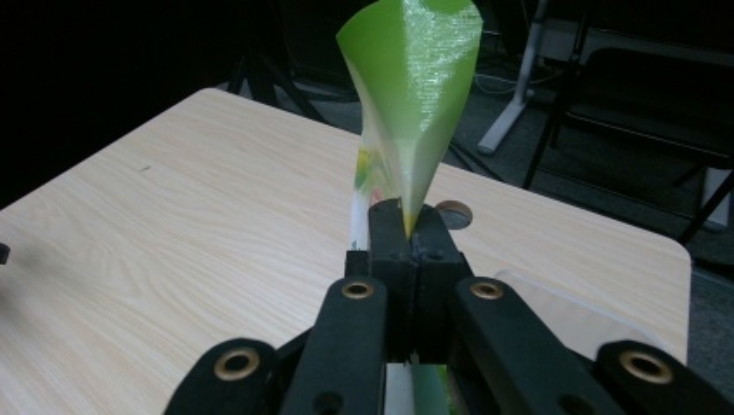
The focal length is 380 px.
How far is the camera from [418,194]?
95 millimetres

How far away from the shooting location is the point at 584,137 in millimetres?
1488

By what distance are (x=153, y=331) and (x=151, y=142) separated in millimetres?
353

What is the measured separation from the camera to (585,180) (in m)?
1.332

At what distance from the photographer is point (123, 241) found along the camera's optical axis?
472mm

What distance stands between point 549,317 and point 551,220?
0.577 ft

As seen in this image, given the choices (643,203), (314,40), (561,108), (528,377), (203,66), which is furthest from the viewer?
(314,40)

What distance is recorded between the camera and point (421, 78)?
0.302 ft

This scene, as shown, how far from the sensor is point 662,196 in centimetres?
126.1

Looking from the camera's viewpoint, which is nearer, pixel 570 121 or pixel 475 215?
pixel 475 215

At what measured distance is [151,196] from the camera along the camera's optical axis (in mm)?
526

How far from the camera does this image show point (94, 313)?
405mm

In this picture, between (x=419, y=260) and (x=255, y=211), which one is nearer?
(x=419, y=260)

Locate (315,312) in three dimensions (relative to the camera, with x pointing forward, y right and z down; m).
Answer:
(0.389, -0.052, 0.109)

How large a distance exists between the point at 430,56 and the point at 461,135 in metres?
1.537

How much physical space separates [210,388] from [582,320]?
0.313 m

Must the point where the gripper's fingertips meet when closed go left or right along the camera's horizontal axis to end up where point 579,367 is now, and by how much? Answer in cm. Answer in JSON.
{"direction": "right", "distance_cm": 2.1}

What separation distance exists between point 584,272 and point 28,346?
0.585 m

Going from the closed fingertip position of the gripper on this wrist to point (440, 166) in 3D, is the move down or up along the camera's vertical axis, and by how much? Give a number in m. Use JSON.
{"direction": "up", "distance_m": 0.063}

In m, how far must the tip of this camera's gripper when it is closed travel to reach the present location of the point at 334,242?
0.341

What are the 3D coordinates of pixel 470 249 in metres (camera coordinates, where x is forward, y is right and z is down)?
(0.431, 0.119, 0.049)

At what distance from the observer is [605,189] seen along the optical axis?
1284mm

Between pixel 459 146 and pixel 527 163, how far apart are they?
260 mm

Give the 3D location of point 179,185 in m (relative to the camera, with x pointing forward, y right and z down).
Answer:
(0.537, -0.268, -0.030)

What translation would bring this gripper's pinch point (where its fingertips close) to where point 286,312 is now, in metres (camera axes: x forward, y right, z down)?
(0.279, -0.092, 0.103)

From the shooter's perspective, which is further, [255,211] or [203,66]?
[203,66]

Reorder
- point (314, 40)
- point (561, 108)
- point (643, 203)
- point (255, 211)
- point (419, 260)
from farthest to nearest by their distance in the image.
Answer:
point (314, 40) → point (643, 203) → point (561, 108) → point (255, 211) → point (419, 260)
